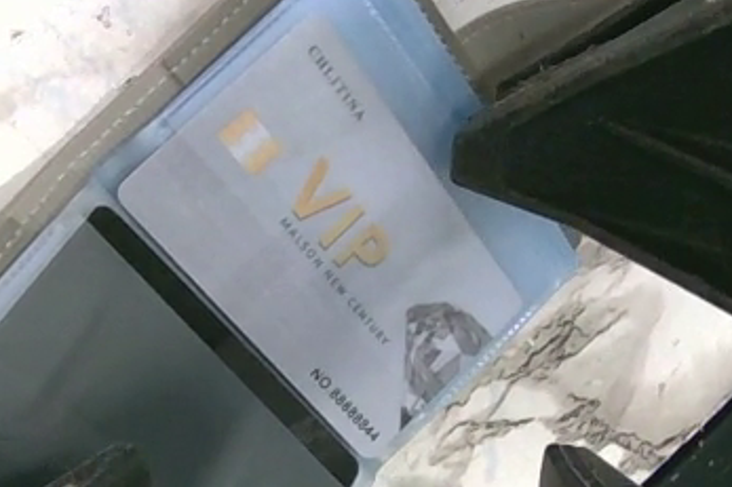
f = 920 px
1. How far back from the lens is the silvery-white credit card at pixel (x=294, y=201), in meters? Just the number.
0.188
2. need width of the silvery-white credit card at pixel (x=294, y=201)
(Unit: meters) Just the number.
0.054
